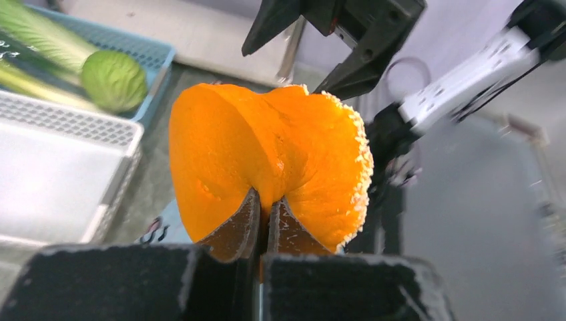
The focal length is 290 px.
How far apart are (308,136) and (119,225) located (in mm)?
422

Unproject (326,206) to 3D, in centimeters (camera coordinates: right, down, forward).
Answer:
(2.2, 2.2, 14.5)

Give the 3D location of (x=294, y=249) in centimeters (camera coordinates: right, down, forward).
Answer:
(0.3, 2.3, 7.7)

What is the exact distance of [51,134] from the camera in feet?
1.63

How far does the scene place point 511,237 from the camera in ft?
2.10

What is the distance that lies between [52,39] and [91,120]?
0.15m

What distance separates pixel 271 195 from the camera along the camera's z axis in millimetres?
124

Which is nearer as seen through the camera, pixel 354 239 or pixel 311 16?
pixel 311 16

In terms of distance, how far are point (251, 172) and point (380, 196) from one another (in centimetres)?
52.1

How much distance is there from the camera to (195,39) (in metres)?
0.63

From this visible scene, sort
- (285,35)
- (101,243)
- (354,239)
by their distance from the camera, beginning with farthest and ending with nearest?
(285,35) → (354,239) → (101,243)

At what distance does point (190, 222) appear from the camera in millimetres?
161

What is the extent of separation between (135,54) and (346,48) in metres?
0.51

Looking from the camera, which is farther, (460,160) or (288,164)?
(460,160)

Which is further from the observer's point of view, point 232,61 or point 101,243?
point 232,61

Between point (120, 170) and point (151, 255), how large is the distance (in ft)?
1.44

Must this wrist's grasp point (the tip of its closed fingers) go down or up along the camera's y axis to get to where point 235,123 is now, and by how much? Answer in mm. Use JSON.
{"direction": "up", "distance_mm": 35}

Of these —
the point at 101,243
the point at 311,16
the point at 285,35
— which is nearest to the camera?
the point at 311,16

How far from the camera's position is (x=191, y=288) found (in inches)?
1.36

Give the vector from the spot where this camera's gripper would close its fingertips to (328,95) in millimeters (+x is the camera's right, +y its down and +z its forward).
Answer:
(32, -54, 12)

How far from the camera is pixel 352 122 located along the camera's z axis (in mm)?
156

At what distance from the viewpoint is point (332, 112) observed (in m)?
0.16

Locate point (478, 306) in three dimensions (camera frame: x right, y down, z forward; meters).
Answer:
(0.364, 0.268, 0.529)

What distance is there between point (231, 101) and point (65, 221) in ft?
1.46

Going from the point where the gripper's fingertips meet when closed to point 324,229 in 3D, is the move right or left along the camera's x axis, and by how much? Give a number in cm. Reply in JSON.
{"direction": "right", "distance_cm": 2.7}

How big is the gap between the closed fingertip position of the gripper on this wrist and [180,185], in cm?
5.4

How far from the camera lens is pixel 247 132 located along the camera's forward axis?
0.427 feet
